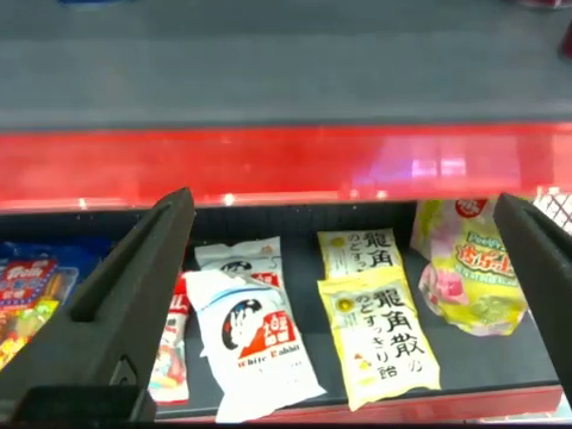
From the camera, how far is the spot at pixel (x=209, y=167)? In centimeters, please. Leave out the unit.
Answer: 20.6
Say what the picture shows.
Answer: The picture shows a gripper in front of a red-edged shelf stocked with bags of candy.
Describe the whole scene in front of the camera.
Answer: A dark store-style shelf with red edges holds several colorful bags, including white White Rabbit bags, yellow bags with Japanese writing and a pink and yellow bag. Above it is another shelf surface with a bright red front edge. The dark fingers of a gripper reach in from the left and right sides.
Identify the one closer to the camera: the spot at pixel (x=398, y=242) or the snack bags at pixel (x=378, y=322).
Answer: snack bags at pixel (x=378, y=322)
distance from camera to the spot at pixel (x=426, y=300)? In centimeters, please. Leave out the unit.
Answer: 57.6
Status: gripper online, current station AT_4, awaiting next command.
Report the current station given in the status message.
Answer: The current station is AT_4.
Depth to the spot at pixel (x=356, y=300), please. In centimeters, please. Leave out the unit.
Answer: 55.8
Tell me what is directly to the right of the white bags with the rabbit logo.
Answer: The yellow bags with black Japanese writing are to the right of the white rabbit-logo bags.
